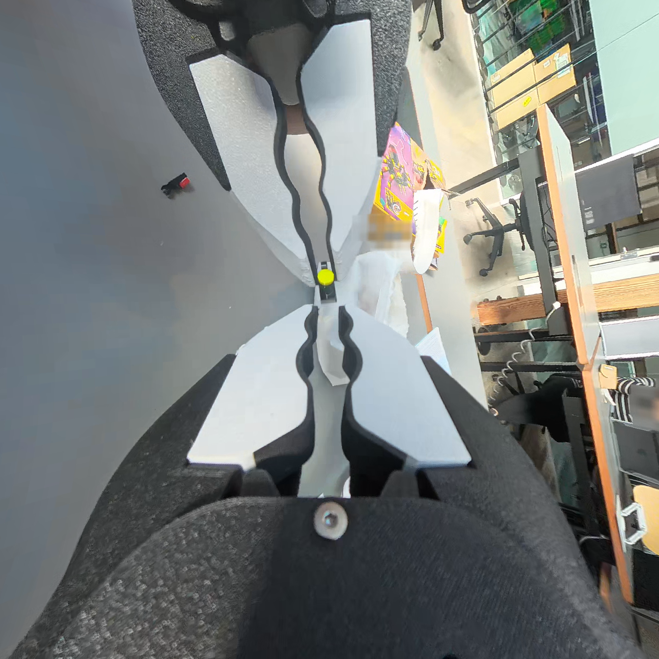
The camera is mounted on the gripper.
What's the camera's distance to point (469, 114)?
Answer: Maybe 110.5 in.
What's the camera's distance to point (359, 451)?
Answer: Maybe 2.8 in.
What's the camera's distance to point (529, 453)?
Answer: Maybe 114.9 in.
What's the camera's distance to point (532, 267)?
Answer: Maybe 152.7 in.
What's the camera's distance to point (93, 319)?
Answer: Maybe 6.9 in.
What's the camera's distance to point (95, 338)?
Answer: Maybe 6.9 in.
